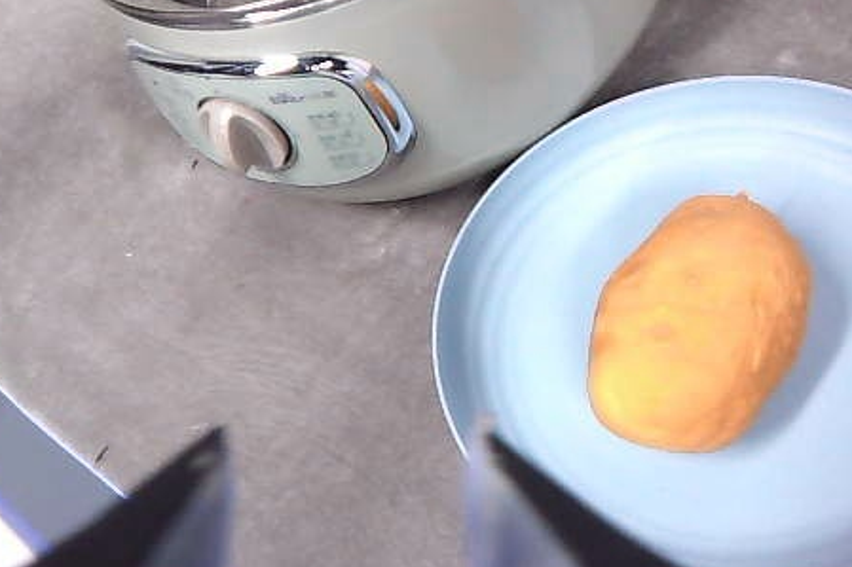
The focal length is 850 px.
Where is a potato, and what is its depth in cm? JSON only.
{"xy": [703, 325], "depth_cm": 26.4}
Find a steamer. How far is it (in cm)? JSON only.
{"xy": [488, 42], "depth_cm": 30.5}
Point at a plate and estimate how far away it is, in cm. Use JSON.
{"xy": [524, 289], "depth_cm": 34.8}
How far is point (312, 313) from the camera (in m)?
0.388
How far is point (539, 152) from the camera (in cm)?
35.1
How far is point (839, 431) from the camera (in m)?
0.284
